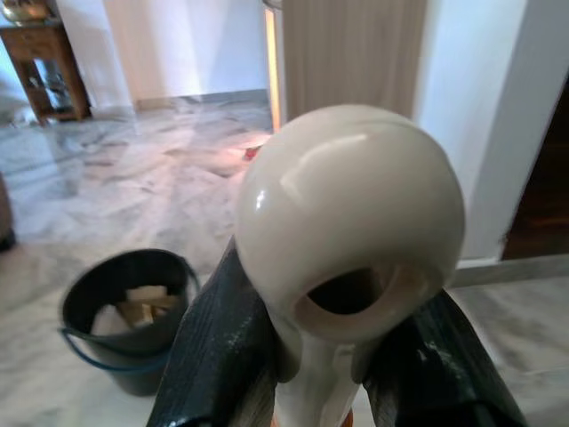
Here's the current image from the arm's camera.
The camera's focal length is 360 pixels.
From where this photo was taken, how far away is the spot at pixel [493, 314]? In m, please. Answer in JSON.
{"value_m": 1.046}
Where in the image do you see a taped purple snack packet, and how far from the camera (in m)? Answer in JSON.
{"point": null, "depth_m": null}
Locate a broom handle and estimate the distance from the camera (m). Answer in JSON.
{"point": [351, 214], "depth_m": 0.056}
